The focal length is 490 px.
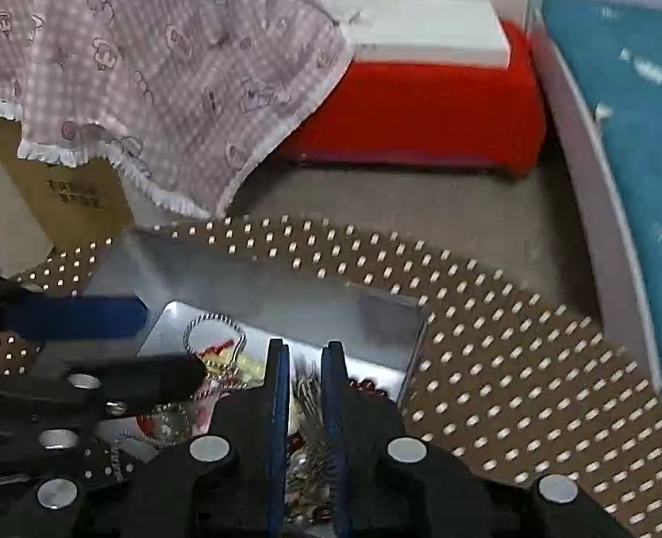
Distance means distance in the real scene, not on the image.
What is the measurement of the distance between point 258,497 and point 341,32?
3.694 feet

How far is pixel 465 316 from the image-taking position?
25.2cm

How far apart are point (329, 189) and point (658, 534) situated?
46.83 inches

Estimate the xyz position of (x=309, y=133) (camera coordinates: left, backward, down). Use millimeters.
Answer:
(51, -1196, -338)

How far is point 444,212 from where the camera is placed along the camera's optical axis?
1.23 meters

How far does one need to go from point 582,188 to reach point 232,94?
750mm

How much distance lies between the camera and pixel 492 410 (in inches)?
8.71

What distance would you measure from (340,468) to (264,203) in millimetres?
1233

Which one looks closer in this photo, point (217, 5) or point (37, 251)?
point (217, 5)

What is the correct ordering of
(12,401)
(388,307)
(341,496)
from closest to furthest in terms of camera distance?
(341,496)
(12,401)
(388,307)

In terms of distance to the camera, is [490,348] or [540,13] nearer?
[490,348]

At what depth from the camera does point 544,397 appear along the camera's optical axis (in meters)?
0.22

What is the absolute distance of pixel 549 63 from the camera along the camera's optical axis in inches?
40.36

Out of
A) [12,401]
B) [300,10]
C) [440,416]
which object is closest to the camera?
[12,401]

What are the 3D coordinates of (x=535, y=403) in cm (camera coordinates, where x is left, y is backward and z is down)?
(-10.0, -21.9, 6.7)

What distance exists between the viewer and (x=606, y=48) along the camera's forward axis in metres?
0.92

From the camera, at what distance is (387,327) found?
20.1 centimetres

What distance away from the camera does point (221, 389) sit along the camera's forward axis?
21.8 cm

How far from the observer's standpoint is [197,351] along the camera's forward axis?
0.25 metres

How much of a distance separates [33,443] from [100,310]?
0.10 metres

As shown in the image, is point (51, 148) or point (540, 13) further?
point (540, 13)

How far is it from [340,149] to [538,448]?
1100 millimetres

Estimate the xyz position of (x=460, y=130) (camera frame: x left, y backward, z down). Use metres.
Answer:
(-0.323, -1.144, -0.336)
